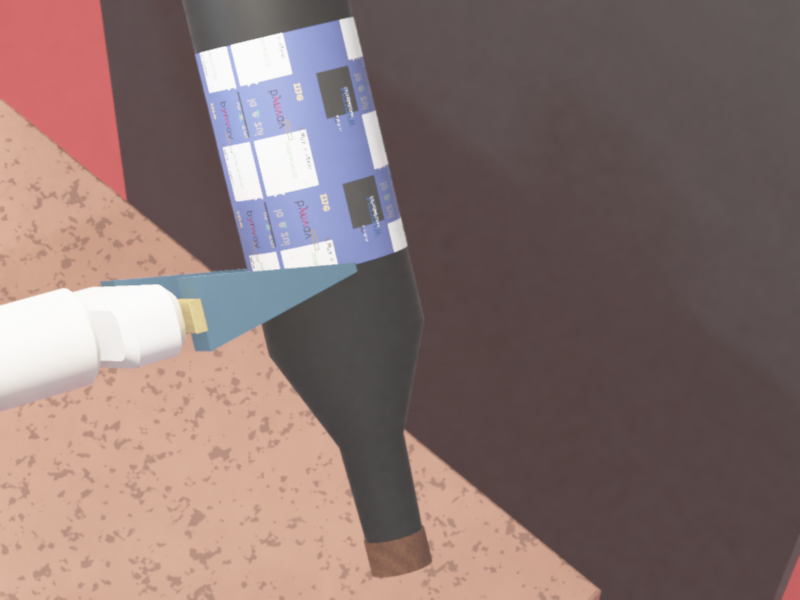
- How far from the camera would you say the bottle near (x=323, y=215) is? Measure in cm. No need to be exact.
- Around 109 centimetres.
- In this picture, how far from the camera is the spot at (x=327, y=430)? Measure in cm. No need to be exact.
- It's about 113 centimetres away.
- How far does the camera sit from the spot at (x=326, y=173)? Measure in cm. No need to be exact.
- 109 centimetres.
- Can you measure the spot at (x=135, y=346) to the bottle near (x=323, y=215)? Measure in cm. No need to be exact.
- Roughly 12 centimetres.
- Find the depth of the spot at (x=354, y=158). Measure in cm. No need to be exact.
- About 109 centimetres from the camera.
